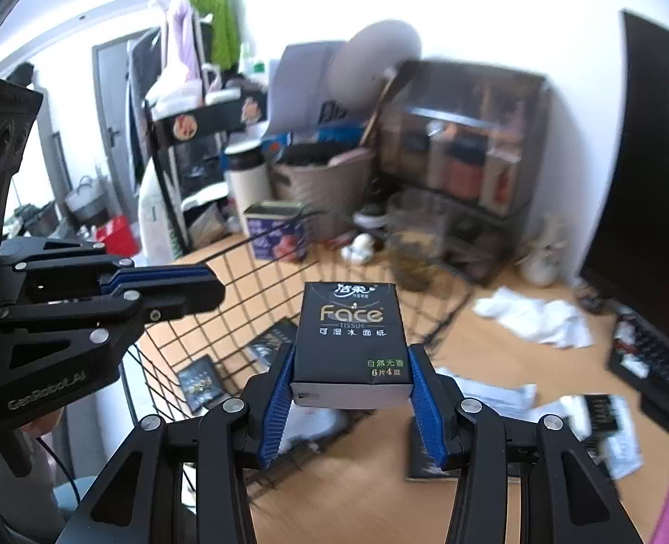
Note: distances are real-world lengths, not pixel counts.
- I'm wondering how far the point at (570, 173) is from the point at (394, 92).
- 0.309 m
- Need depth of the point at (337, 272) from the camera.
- 0.442 m
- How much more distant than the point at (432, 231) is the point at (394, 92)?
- 0.064 m
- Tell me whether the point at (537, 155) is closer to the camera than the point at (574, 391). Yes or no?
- No
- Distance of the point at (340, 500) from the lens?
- 0.187 m
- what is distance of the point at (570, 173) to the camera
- 0.315 m
